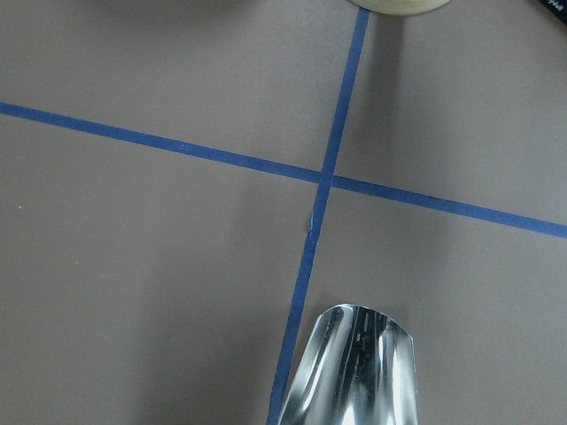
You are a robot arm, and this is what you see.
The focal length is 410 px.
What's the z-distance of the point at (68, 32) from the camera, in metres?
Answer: 0.361 m
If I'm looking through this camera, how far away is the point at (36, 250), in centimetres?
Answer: 33.2 cm
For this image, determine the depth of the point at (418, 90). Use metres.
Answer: 0.349 m
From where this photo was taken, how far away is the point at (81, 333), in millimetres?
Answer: 322 mm
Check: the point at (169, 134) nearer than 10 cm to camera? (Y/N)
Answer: N
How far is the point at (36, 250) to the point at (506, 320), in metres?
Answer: 0.379 m
